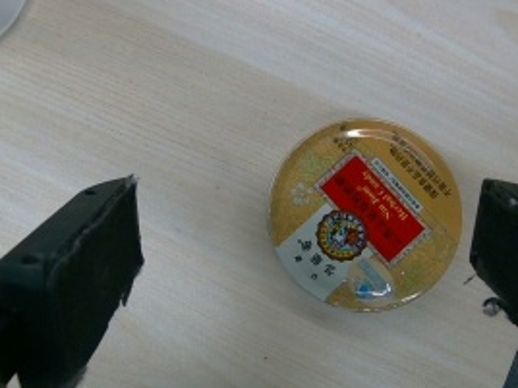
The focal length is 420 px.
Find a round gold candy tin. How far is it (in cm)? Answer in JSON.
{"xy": [366, 207], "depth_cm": 15.1}
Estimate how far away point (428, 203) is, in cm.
15.2
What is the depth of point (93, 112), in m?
0.179
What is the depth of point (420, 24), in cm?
18.1
